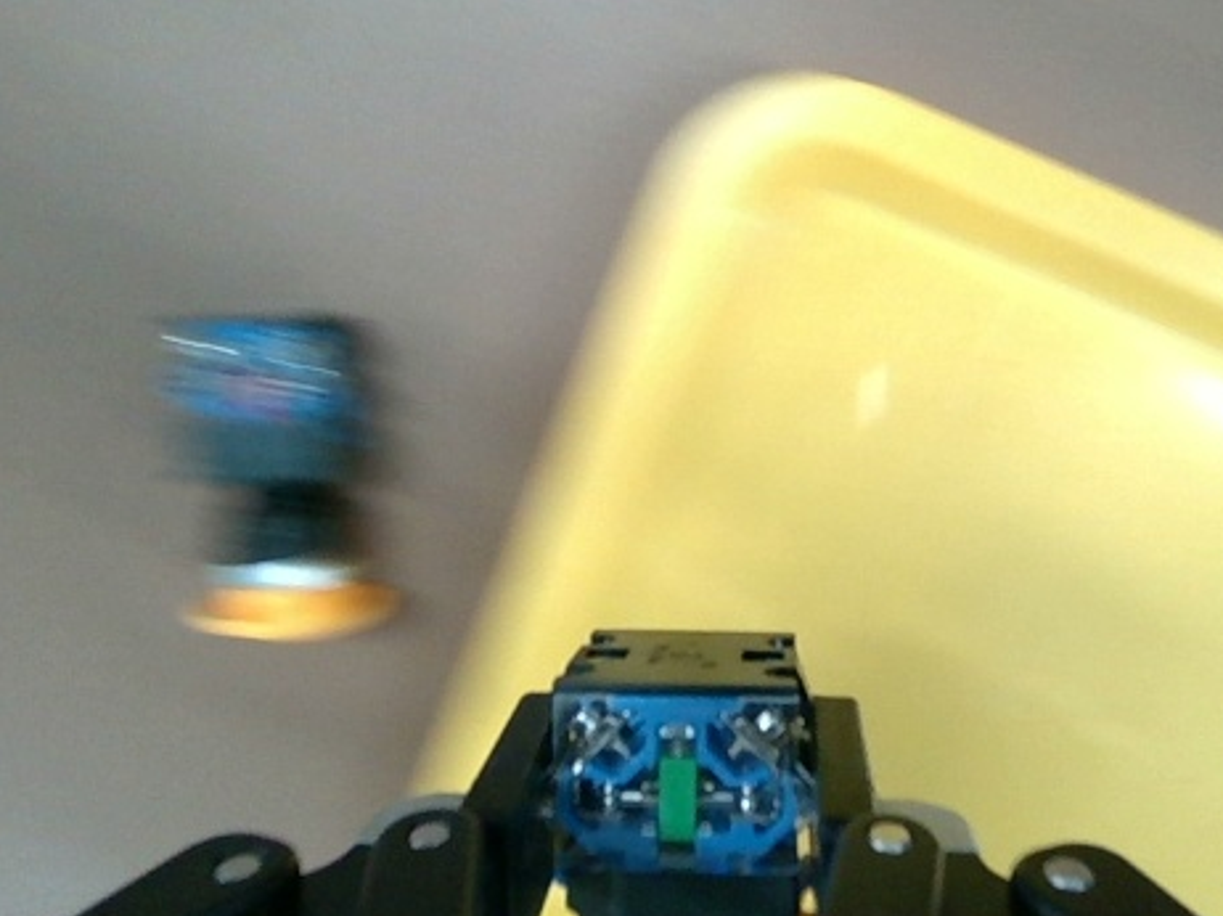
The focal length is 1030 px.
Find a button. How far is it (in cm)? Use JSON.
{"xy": [676, 782], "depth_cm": 13.0}
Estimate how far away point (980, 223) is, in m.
0.26
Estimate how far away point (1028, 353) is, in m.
0.27
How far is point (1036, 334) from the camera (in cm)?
26.9
